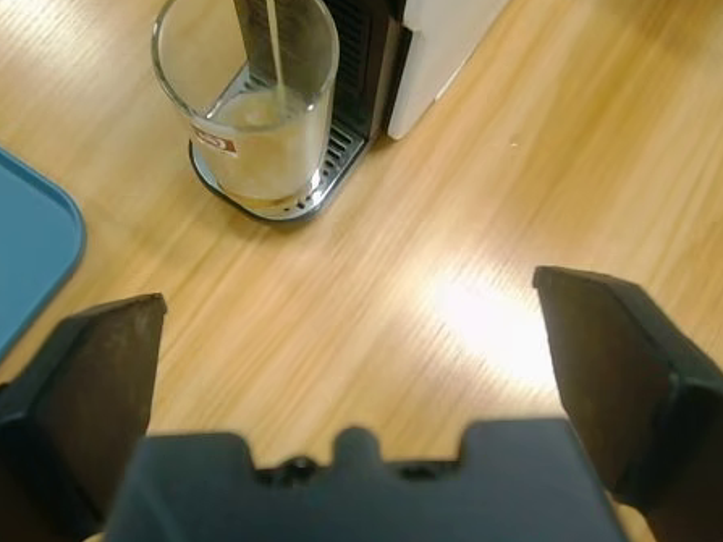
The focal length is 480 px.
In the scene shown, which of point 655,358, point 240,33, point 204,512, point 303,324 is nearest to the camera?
point 204,512

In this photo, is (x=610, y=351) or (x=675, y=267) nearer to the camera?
(x=610, y=351)

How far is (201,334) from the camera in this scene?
26.7 cm

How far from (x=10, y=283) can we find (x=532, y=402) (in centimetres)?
30.4

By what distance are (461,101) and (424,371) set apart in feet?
0.579

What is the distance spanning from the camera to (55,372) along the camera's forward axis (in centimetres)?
7.6

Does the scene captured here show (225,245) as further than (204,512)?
Yes

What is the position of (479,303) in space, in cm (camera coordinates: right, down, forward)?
(7.1, 2.0, 29.1)

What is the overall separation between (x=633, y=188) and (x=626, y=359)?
0.913 feet

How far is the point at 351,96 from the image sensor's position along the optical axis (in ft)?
0.848

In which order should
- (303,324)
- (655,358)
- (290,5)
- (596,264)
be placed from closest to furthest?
1. (655,358)
2. (290,5)
3. (303,324)
4. (596,264)

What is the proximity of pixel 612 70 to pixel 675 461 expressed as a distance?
13.28 inches

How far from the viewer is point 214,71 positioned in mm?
253

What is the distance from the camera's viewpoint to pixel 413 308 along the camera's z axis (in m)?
0.286

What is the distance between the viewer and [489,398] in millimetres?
276

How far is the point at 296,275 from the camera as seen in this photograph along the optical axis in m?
0.283

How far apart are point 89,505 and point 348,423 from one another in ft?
0.638

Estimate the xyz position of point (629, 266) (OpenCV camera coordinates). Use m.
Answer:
(0.167, -0.002, 0.308)

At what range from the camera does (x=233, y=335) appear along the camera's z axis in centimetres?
26.9

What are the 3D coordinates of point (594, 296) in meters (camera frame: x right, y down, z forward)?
(0.047, 0.005, 0.099)

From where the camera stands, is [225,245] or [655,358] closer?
[655,358]

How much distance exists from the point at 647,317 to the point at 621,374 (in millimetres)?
11

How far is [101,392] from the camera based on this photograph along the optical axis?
0.086m
